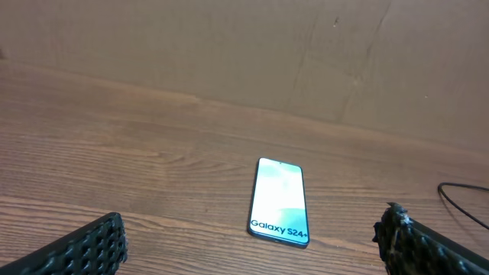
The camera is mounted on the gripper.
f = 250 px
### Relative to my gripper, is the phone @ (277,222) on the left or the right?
Right

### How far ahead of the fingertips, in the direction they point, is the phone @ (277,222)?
Around 0.155 meters

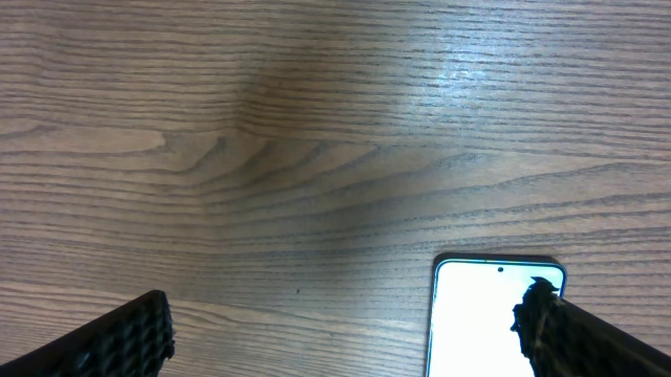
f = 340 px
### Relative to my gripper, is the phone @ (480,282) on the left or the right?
Right

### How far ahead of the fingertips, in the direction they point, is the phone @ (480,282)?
Around 0.094 meters

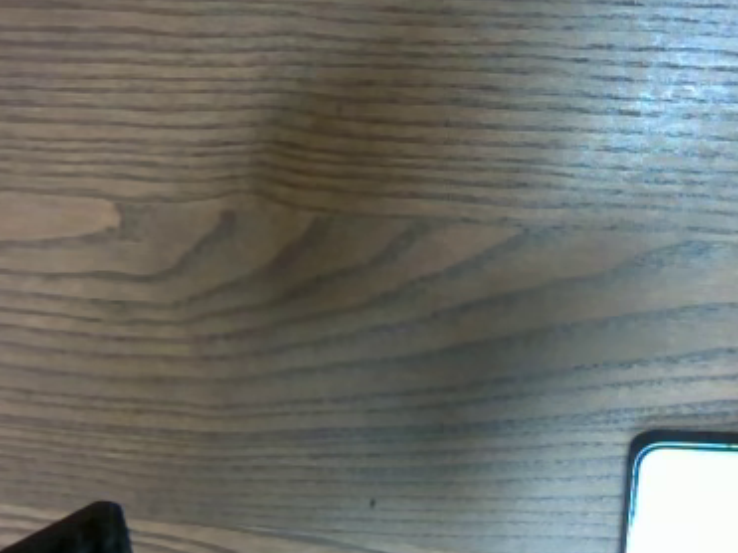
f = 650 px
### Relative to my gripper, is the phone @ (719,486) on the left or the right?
Right

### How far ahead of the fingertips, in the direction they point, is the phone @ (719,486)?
Around 0.094 meters

